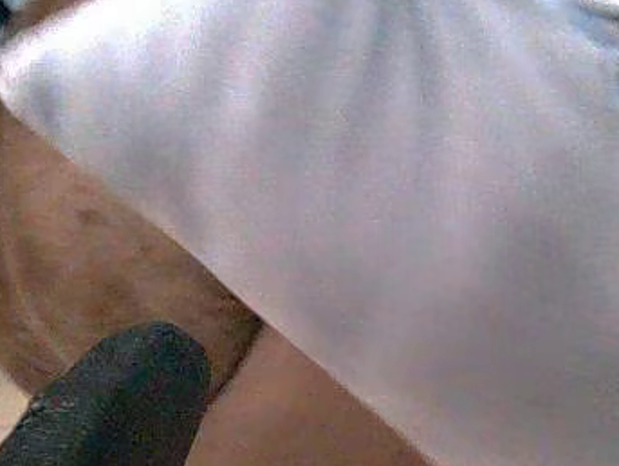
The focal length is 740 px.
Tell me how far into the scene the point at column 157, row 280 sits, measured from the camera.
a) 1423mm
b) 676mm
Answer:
b
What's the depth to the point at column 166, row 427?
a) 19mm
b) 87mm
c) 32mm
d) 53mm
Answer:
b
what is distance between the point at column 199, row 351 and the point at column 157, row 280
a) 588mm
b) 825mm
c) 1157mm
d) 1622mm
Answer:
a
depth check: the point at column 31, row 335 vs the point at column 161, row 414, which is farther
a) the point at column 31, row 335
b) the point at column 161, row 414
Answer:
a
